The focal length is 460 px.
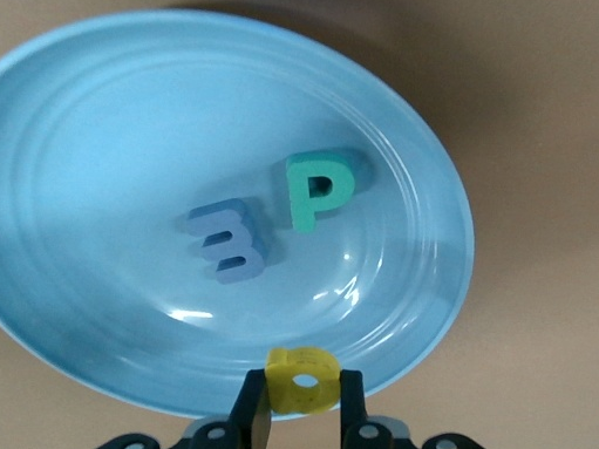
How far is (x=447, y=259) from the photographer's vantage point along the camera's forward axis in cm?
17.6

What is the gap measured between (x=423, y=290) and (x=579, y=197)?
76 mm

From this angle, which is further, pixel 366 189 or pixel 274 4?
pixel 366 189

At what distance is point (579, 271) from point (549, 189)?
0.173ft

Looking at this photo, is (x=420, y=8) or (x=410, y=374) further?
(x=410, y=374)

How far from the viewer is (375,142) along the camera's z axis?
0.160 metres

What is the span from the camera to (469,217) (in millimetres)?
154

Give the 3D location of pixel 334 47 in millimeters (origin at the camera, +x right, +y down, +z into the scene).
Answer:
(12, -60, 152)

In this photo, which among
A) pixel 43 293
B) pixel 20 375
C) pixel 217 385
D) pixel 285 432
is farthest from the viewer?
pixel 285 432

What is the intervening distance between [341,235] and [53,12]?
0.127 meters

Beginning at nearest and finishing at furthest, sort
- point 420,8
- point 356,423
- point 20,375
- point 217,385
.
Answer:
point 356,423
point 420,8
point 217,385
point 20,375

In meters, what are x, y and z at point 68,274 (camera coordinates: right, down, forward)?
(-0.099, 0.022, 0.203)

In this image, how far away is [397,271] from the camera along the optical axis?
19.5 cm

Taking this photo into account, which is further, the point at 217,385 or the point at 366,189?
the point at 217,385

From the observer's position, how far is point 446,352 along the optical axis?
0.239m

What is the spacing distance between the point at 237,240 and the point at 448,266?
8.5 cm

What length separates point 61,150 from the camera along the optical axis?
17.2 cm

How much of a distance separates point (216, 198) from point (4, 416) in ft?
0.685

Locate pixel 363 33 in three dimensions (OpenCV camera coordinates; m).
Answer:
(0.021, -0.063, 0.149)

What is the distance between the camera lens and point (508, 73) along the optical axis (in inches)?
6.07

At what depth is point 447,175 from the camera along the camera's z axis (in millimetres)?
148

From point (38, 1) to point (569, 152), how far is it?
19.4 centimetres

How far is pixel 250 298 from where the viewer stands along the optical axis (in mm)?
213
